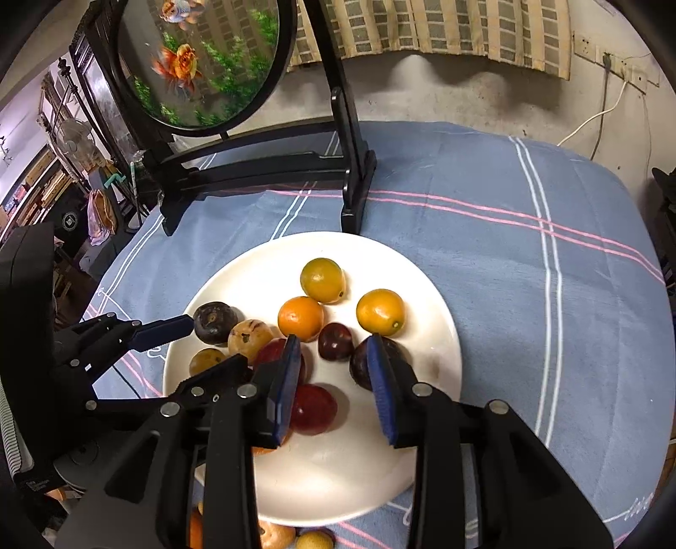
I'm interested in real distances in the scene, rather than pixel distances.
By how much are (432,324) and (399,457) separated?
0.099m

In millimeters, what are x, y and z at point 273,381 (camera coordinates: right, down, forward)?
(-23, 40, 91)

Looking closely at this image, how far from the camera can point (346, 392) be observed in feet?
0.610

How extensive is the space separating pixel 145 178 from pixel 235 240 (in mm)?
1533

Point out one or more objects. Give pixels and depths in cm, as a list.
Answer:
- black stand [253, 169]: 33.8 cm
- white plate [338, 477]: 14.5 cm

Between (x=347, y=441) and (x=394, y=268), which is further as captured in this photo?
(x=394, y=268)

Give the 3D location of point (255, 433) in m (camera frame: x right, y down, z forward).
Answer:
(-0.024, 0.049, 0.067)

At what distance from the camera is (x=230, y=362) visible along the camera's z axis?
147 millimetres

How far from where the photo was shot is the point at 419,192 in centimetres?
28.3

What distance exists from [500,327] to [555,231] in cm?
13.5

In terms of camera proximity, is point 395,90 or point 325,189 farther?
point 395,90

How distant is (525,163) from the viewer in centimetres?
25.7

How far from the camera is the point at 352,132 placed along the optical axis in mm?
247

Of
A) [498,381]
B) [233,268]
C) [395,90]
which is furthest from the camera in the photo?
[395,90]

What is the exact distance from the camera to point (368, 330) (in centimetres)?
19.0

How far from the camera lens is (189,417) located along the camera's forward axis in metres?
0.068

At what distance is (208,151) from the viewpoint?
1.026 feet

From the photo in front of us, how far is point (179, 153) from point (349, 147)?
0.291 metres
